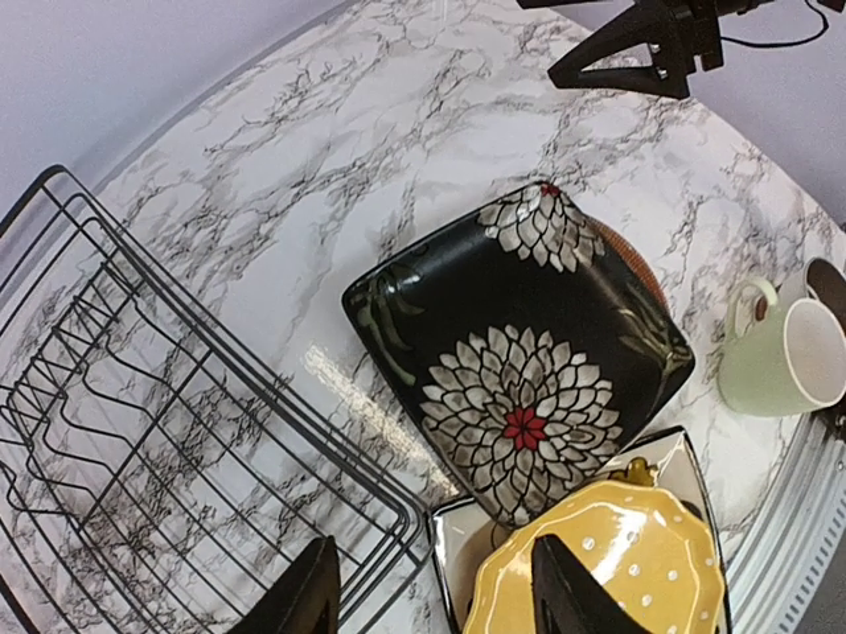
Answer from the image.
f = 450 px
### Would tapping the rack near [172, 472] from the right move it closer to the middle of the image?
No.

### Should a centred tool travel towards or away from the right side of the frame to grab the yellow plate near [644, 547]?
Towards.

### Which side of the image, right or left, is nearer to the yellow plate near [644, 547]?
Right.

